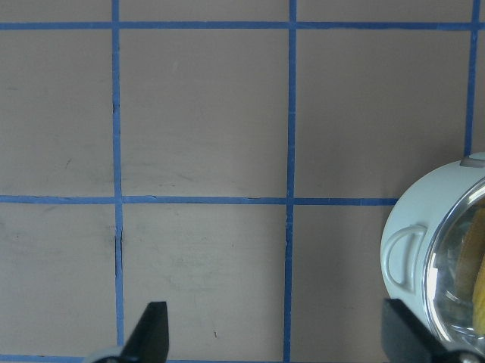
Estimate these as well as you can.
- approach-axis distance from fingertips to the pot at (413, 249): 20.6 centimeters
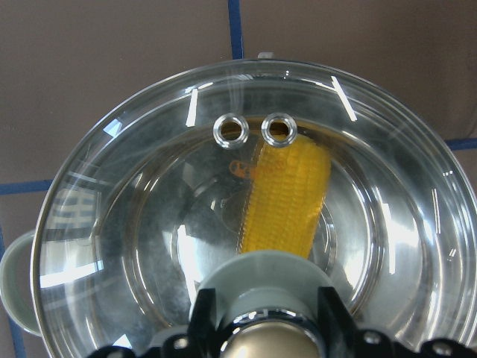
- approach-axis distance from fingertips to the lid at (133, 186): 5.7 centimeters
